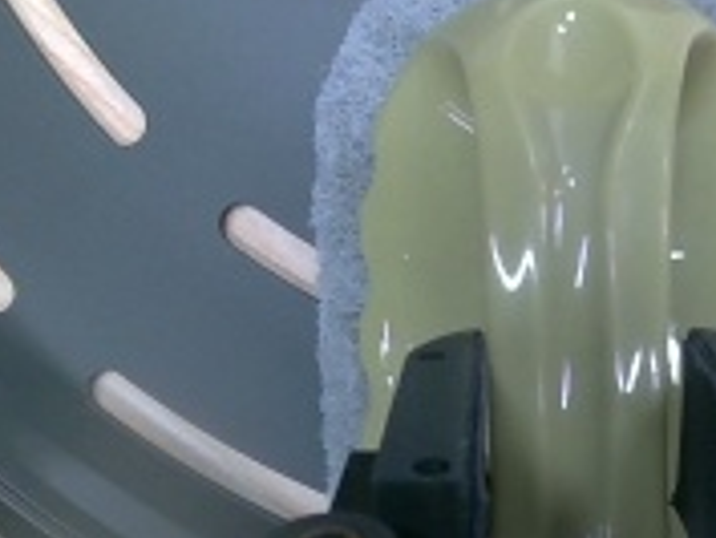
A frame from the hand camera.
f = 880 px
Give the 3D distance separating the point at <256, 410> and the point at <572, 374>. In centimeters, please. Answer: About 8.8 cm apart.
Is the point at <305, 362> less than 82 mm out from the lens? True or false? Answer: False
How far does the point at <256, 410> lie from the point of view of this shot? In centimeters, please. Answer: It's about 16.7 cm away.
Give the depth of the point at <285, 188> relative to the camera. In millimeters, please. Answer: Depth: 165 mm.
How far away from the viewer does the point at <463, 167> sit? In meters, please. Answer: It's 0.111 m away.
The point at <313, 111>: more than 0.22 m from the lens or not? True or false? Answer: False
